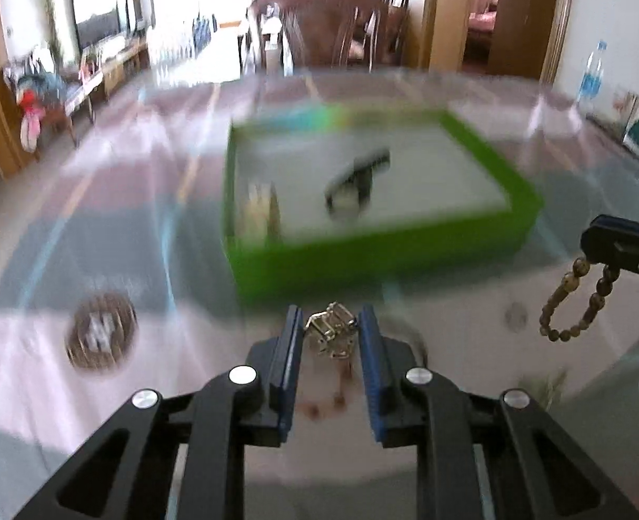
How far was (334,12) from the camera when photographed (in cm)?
79.1

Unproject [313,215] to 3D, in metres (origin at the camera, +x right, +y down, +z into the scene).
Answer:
(-0.006, -0.046, 0.330)

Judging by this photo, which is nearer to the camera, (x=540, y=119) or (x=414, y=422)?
(x=414, y=422)

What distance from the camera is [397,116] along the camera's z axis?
1.206 ft

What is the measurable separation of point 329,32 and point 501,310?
0.96 m

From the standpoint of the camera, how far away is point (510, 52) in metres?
2.30

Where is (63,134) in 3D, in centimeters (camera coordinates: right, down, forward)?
(-261.4, -118.3, 232.1)

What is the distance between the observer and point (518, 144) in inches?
17.79

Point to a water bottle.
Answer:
(592, 75)

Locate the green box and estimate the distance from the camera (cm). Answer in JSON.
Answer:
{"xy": [381, 246], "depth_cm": 23.0}

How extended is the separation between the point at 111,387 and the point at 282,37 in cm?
105.5

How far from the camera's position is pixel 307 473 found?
17.5 centimetres

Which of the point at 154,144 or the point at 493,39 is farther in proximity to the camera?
the point at 493,39

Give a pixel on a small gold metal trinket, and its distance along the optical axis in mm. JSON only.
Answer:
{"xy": [331, 335], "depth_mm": 118}

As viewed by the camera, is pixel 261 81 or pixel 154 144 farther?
pixel 261 81

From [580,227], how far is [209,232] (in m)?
0.45

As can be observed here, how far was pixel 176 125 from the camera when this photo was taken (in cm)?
49.3

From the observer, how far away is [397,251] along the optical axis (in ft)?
0.79

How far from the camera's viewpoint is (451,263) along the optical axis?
0.27 m

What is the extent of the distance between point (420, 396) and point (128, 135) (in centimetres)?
60.8
